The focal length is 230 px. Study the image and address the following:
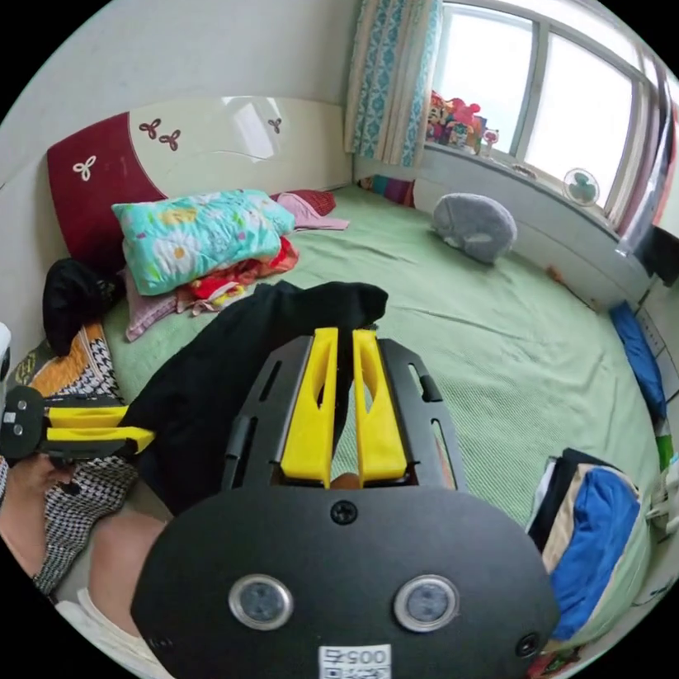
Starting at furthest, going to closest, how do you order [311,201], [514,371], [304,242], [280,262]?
[311,201] → [304,242] → [280,262] → [514,371]

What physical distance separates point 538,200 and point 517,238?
0.950 feet

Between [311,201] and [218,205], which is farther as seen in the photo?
[311,201]

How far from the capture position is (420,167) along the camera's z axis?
4.022 ft

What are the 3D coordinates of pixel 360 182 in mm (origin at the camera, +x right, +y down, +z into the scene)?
(151, -1198, 1522)

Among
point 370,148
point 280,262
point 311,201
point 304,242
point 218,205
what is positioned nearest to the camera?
point 218,205

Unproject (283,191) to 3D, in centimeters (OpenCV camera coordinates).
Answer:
(-32.3, -82.2, 111.9)

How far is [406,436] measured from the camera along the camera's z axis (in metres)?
0.07

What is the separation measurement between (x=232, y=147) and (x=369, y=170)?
1.05 m

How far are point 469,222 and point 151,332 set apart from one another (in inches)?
53.10

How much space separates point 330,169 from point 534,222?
137.5 centimetres

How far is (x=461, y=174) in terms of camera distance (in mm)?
1103

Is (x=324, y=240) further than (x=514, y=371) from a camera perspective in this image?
Yes

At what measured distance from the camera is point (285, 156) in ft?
3.30

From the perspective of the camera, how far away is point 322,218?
3.523 ft

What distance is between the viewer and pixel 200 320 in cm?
58.9

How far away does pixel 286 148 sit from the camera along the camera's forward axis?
987 millimetres

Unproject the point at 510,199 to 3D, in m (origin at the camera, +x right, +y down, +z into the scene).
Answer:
(1.039, -0.867, 1.015)

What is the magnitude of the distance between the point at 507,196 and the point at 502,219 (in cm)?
48.2

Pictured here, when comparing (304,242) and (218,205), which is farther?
(304,242)

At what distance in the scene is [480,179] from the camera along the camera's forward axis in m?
1.05

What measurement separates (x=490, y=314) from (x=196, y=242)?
0.97 m

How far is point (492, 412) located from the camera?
45.7 cm
